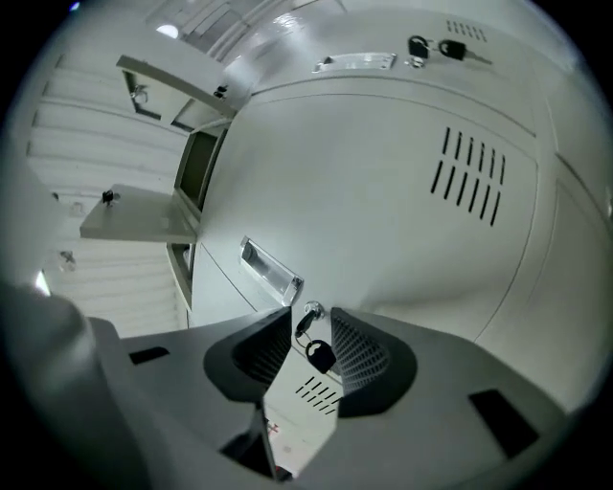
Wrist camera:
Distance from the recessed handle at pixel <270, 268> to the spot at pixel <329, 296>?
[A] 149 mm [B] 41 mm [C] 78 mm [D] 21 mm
C
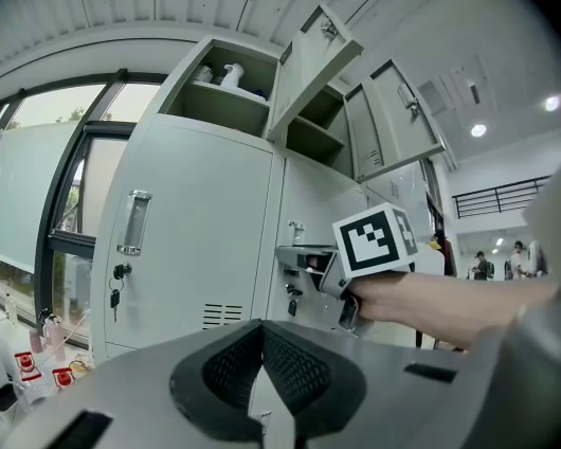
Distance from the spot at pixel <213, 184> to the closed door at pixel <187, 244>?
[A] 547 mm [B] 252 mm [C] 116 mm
C
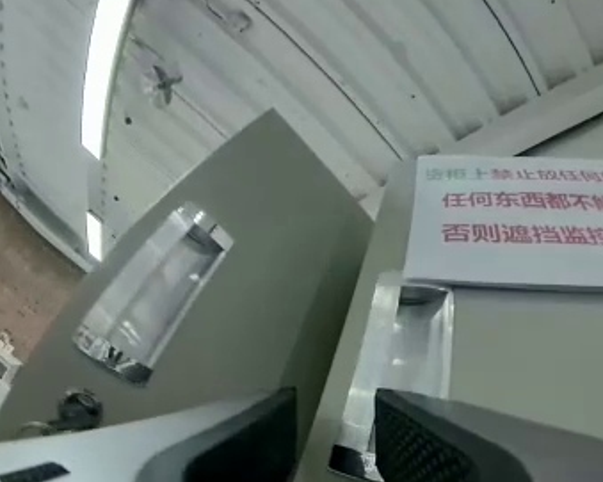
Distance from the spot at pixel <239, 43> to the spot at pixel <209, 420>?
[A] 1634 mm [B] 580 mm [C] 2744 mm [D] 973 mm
A
